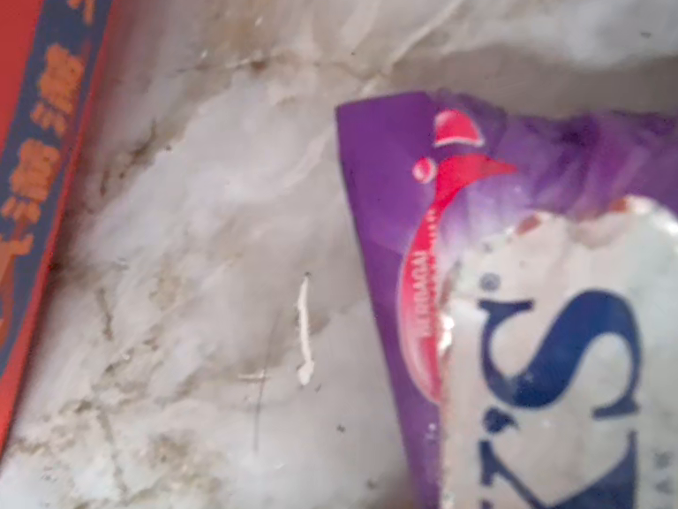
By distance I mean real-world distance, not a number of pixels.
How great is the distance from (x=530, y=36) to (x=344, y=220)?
1.76 inches

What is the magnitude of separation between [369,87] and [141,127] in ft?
0.17

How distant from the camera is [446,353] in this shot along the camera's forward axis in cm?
8.0

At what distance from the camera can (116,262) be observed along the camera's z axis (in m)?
0.13

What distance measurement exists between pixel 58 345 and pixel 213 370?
0.126 ft

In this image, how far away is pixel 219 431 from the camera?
116 mm

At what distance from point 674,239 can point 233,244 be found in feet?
0.26

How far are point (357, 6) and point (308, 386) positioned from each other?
0.225 ft

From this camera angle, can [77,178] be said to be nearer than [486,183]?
No

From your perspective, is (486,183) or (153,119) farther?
(153,119)

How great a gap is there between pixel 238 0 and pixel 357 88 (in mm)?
33

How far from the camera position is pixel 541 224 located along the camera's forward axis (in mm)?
76

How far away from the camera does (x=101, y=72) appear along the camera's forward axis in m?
0.13

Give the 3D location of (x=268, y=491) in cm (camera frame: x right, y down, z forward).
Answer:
(-1.3, 4.2, 11.1)

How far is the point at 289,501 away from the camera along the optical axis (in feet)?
0.36

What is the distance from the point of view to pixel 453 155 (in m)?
0.08

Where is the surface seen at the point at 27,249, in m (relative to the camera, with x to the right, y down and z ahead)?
(-0.058, -0.001, 0.110)

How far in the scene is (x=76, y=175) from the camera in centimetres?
13.2

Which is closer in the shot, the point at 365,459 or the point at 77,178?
the point at 365,459

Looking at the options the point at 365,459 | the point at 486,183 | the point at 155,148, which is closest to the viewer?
the point at 486,183

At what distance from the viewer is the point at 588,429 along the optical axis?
0.07 m

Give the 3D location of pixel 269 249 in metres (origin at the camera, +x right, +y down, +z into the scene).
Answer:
(-0.014, -0.001, 0.116)

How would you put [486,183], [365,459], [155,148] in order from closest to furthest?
[486,183]
[365,459]
[155,148]
